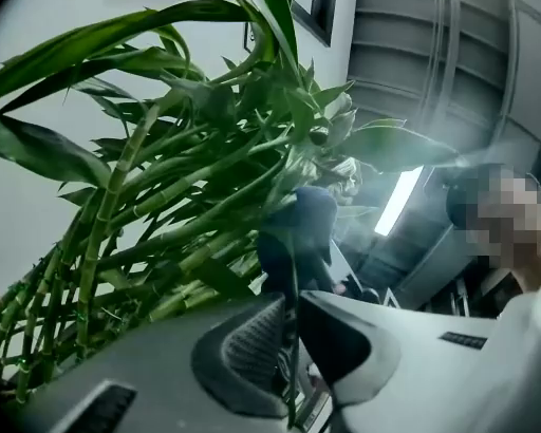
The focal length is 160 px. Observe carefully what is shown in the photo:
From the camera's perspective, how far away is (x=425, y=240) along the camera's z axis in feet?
6.035

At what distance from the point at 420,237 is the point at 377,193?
104.9 centimetres

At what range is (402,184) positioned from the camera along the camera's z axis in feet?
4.906

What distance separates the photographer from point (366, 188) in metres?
2.142

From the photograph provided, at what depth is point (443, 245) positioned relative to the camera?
133.0 centimetres

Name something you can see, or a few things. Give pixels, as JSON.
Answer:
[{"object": "thin dark leaf", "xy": [293, 292]}]

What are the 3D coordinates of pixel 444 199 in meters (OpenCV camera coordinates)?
(2.359, -0.225, 1.419)

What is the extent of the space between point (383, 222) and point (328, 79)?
1.915 m

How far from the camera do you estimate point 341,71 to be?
1.377 meters

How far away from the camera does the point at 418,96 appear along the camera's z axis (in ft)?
3.643

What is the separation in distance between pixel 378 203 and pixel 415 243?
39.08 inches

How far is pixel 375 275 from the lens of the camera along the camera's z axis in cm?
278.7

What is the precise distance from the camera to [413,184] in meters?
1.399

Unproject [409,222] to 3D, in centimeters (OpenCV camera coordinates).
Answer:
(214.2, 10.9, 192.5)
